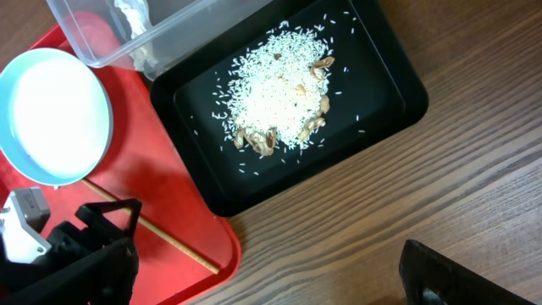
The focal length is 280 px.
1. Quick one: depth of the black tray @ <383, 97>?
The camera is 12.5 in from the black tray @ <383, 97>.
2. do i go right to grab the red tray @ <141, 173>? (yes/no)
No.
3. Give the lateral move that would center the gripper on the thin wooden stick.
Roughly 10.2 in to the left for the thin wooden stick.
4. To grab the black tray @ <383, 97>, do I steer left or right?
My answer: right.
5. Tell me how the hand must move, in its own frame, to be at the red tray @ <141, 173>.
The fingertips will meet the red tray @ <141, 173> after a gripper-frame move of 6.9 in to the left, 4.4 in down and 10.1 in forward.
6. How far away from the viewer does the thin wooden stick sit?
About 15.3 in from the camera.
